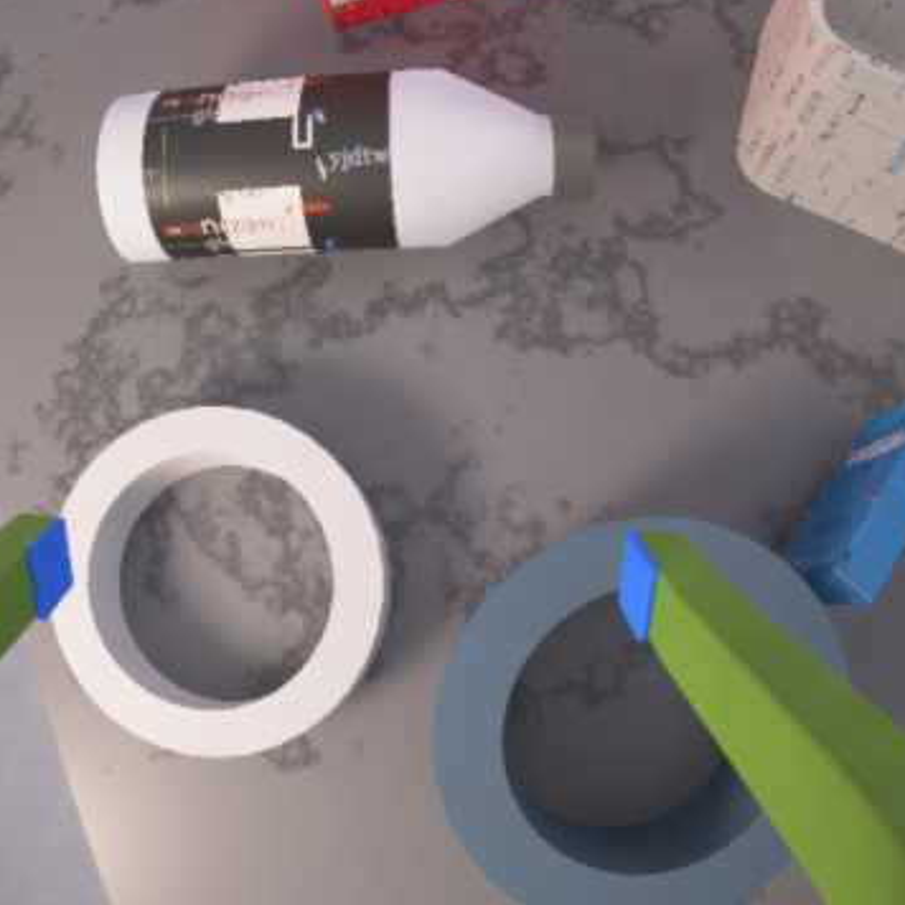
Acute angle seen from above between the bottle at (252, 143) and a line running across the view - 1°
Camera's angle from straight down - 11°
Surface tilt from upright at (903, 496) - 90°
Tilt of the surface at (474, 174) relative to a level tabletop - 50°
